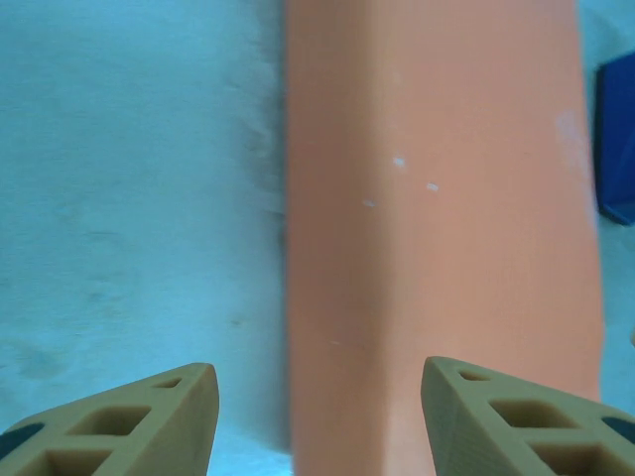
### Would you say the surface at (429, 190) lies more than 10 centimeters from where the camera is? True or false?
True.

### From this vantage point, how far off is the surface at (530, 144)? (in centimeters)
17.8 centimeters.

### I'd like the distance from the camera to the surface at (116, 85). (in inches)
6.3 inches.

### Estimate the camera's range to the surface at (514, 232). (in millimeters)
168 millimeters.

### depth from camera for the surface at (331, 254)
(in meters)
0.150 meters.

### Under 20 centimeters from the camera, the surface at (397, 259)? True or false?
True.

